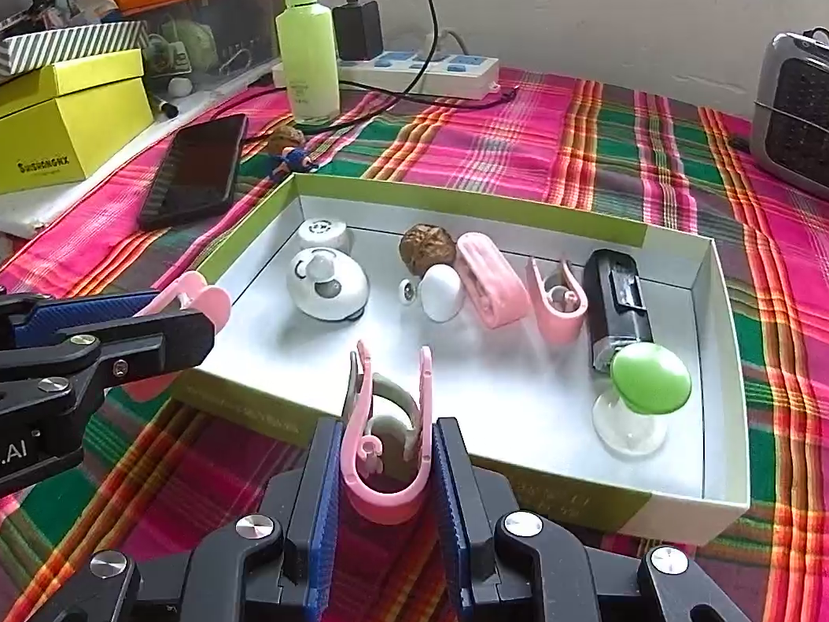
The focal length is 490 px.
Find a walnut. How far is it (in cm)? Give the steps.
Location: (425, 243)
Edges: (400, 257), (451, 238)
Span in the image = √((451 - 400)² + (257 - 238)²) = 54 px
Actual span ≈ 2.7 cm
Distance = focal length · actual span / span in the image = 490 · 2.7 / 54 = 24.5 cm
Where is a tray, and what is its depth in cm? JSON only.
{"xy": [517, 396], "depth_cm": 19.4}
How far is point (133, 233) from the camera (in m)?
0.324
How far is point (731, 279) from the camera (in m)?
0.229
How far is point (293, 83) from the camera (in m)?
0.398
